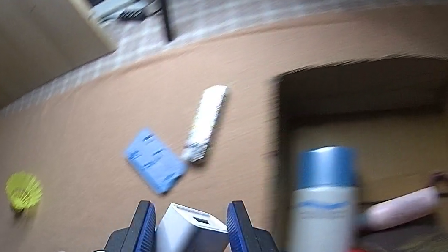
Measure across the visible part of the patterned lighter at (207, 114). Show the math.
True size ≈ 8.7 cm
Endpoints: (190, 164), (218, 85)
Apparent size = √((218 − 190)² + (164 − 85)²) = 84 px
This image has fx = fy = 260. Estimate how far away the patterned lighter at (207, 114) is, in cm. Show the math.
Distance = focal length × true size ÷ apparent size = 260 × 8.7 ÷ 84 = 26.9 cm
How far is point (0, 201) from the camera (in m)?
0.432
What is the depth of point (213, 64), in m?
0.295
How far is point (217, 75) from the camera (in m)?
0.286
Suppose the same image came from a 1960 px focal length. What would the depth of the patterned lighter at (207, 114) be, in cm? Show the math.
Distance = focal length × true size ÷ apparent size = 1960 × 8.7 ÷ 84 = 203.0 cm
